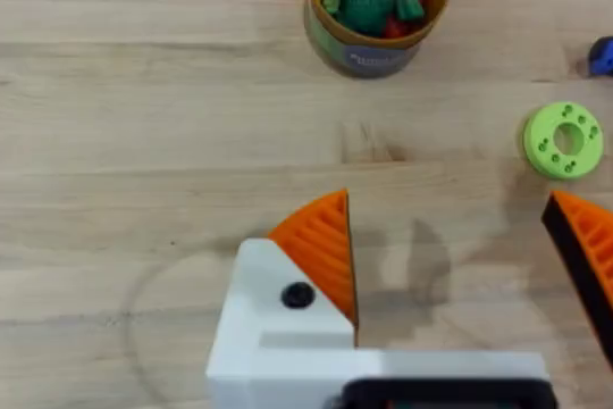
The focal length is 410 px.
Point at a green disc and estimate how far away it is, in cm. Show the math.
Location: (565, 117)
Endpoints: (523, 140), (603, 140)
Apparent span = 603 − 523 = 80 px
Actual span ≈ 9.1 cm
Depth = focal length × actual span ÷ apparent span = 410 × 9.1 ÷ 80 = 46.6 cm
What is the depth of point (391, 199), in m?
0.47
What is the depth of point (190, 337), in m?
0.45
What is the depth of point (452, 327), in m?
0.48
